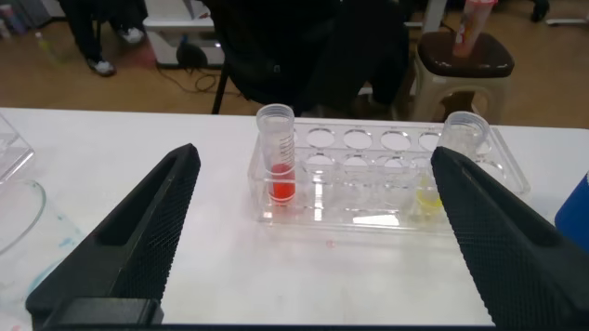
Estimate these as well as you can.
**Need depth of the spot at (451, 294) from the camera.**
About 0.259 metres

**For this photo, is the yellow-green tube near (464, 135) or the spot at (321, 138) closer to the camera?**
The yellow-green tube near (464, 135)

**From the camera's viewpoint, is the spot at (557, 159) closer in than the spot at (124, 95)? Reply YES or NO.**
YES

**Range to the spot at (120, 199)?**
About 0.347 metres

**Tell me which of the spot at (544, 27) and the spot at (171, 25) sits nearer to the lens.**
The spot at (171, 25)

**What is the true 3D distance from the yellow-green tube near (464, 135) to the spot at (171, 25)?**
About 1.969 metres

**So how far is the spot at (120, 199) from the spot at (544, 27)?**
About 2.975 metres

